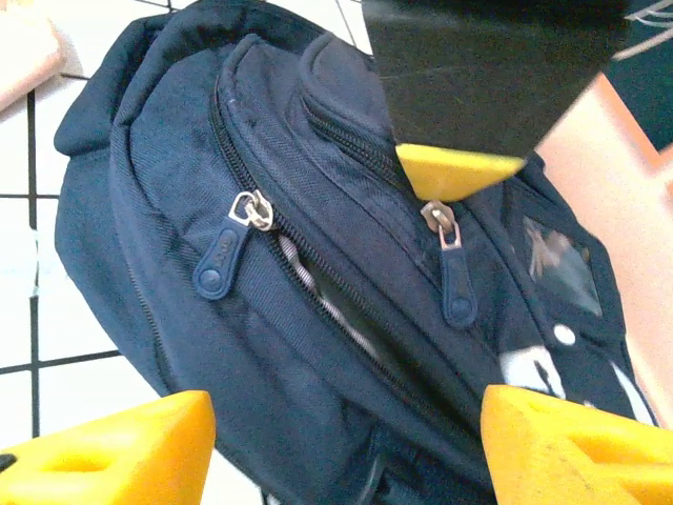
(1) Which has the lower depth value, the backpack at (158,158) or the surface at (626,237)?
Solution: the backpack at (158,158)
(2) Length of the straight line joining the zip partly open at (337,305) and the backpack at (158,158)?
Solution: about 88 mm
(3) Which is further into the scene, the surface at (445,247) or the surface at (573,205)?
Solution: the surface at (573,205)
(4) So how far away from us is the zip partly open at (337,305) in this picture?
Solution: about 153 mm
